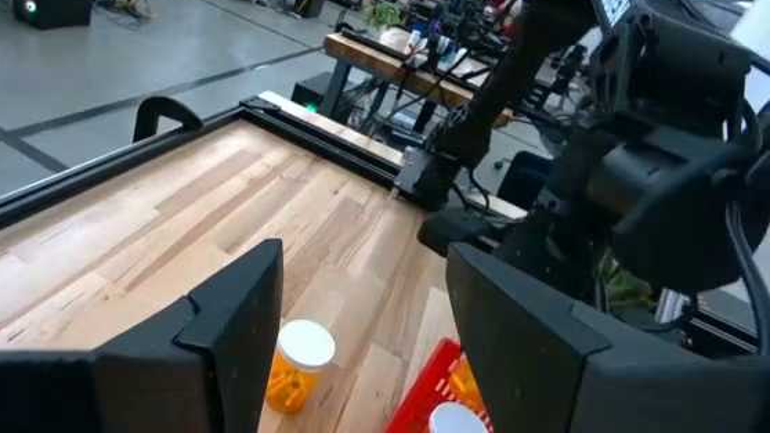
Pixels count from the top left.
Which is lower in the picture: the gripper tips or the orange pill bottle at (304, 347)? The orange pill bottle at (304, 347) is lower in the picture.
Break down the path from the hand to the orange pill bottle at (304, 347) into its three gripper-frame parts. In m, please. I'd say 0.031 m left, 0.178 m down and 0.185 m forward.
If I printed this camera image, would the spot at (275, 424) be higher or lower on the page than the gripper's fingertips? In the camera image, the spot at (275, 424) appears lower than the gripper's fingertips.
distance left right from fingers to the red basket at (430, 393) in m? About 0.069 m right.
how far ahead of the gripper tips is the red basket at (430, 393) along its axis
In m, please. 0.184 m more.
